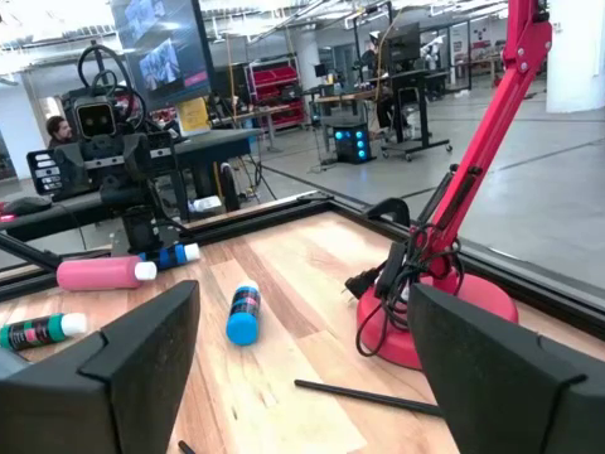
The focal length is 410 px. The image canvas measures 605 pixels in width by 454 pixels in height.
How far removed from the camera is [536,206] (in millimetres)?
3145

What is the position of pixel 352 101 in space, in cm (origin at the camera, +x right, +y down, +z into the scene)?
(59.1, -152.6, 503.9)

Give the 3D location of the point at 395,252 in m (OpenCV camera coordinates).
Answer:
(0.090, 0.026, 0.413)

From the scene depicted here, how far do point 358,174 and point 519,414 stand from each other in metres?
4.47

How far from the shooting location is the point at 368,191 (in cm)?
385.3

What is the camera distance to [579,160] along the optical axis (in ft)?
13.14

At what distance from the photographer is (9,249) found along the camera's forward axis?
0.62 metres

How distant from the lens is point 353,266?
58.1 centimetres

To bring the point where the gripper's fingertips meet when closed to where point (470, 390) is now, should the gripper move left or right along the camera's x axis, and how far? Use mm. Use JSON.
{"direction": "right", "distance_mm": 32}

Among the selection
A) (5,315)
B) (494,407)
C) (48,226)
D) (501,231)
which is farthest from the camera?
(501,231)

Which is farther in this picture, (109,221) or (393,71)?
(393,71)

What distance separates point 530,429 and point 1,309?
2.491 ft

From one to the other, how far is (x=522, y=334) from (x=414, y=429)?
267mm

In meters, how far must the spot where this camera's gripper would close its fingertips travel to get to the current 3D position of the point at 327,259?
0.51

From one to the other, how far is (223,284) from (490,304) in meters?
0.35

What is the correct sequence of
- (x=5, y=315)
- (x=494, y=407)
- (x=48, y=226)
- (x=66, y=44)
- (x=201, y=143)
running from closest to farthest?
(x=494, y=407) < (x=5, y=315) < (x=48, y=226) < (x=201, y=143) < (x=66, y=44)

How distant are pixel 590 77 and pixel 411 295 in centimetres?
675.5

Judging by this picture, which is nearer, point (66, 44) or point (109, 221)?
point (109, 221)

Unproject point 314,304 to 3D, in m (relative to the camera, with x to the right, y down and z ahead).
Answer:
(0.013, 0.094, 0.497)

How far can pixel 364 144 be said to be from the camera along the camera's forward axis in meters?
4.93

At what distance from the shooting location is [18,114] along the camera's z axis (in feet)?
15.22

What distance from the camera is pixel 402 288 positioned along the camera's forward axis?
371mm

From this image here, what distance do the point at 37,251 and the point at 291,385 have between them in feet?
1.73

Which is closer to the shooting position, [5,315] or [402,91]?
[5,315]

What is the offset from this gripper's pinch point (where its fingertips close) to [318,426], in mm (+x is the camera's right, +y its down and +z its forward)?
(11, 137, 209)

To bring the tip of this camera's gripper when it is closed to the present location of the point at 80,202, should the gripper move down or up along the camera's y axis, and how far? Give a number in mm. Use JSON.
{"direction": "up", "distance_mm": 83}

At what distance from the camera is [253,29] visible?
5029mm
